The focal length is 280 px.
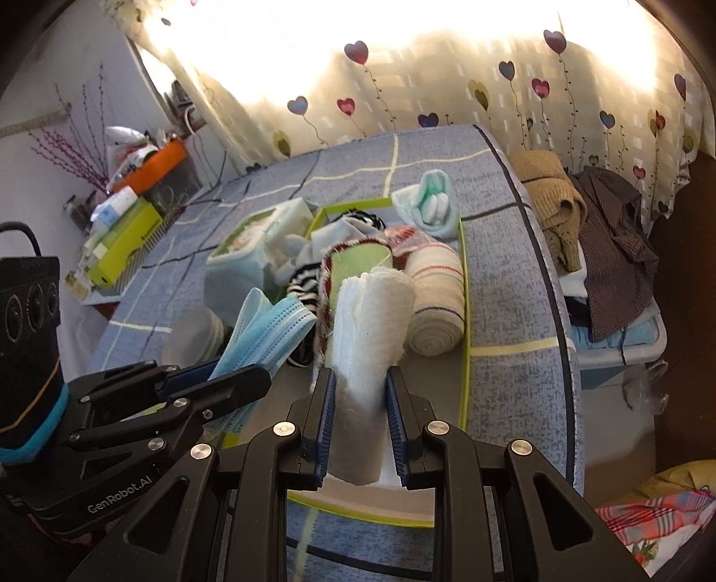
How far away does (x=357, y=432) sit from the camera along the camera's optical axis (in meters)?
0.112

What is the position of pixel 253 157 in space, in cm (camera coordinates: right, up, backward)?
(-27.1, 38.3, -60.7)

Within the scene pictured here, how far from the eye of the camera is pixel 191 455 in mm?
61

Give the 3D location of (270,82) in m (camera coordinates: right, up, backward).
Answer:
(-0.199, 0.512, -0.459)

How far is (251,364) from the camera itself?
13.0 centimetres

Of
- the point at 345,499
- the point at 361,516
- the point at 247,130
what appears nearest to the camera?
the point at 361,516

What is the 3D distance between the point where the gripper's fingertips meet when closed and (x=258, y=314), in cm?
6.6

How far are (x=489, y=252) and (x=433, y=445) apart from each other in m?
0.203

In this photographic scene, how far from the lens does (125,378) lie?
0.116 m

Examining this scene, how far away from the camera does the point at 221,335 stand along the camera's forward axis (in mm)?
205

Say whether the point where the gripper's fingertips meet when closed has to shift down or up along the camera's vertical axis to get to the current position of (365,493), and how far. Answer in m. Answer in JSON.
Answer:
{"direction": "down", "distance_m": 0.083}

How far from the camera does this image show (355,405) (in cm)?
11.4

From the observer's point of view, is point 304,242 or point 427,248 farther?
point 304,242

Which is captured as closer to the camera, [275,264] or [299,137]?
[275,264]

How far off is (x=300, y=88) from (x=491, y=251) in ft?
1.806

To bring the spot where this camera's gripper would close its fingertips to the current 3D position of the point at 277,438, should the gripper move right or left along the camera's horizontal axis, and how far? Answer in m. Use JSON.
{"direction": "left", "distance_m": 0.025}

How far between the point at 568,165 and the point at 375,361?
772 mm

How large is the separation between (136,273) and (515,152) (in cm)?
95.2

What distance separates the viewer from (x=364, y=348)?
117 millimetres

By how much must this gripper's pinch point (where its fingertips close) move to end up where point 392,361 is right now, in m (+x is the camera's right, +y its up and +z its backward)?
(0.014, 0.012, 0.012)

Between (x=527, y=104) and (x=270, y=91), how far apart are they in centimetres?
58.5

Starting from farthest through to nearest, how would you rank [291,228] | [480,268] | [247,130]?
1. [247,130]
2. [291,228]
3. [480,268]

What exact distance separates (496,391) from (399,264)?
0.375 ft

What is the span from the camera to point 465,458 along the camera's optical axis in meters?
0.063

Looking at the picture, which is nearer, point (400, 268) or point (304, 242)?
point (400, 268)

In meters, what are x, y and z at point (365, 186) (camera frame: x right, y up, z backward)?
(0.012, 0.168, -0.370)

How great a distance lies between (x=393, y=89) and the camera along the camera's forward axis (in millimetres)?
467
